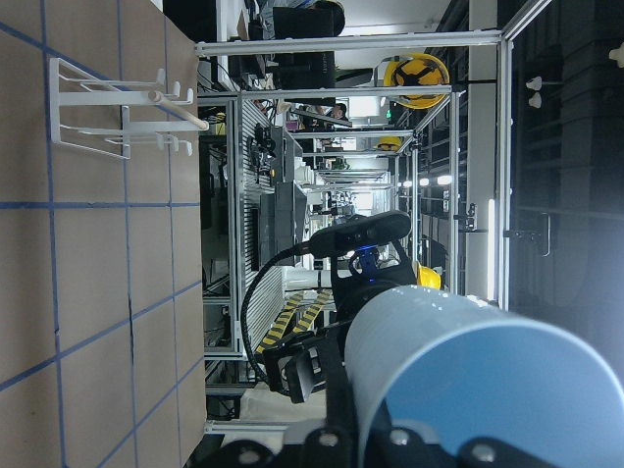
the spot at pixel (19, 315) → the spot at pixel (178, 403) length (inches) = 26.5
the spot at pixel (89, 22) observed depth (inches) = 31.9
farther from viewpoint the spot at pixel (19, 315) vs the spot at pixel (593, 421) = spot at pixel (19, 315)
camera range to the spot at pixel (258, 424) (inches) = 58.3
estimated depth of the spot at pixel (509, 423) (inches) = 6.7
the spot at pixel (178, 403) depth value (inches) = 47.9
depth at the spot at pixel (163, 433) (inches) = 44.2
